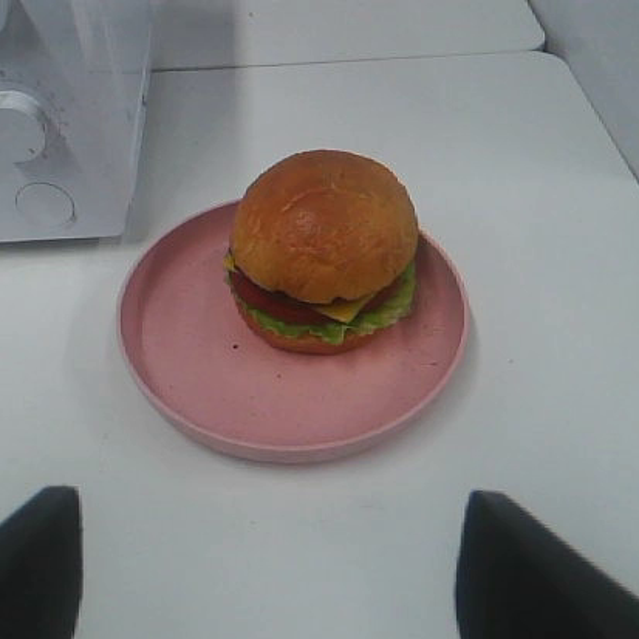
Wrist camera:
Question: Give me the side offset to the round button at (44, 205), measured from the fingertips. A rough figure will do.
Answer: Maybe 5in left.

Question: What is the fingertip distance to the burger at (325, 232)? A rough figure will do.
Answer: About 11in.

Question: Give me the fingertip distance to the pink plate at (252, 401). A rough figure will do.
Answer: roughly 12in

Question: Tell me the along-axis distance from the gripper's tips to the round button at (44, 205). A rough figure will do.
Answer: 15in ahead.

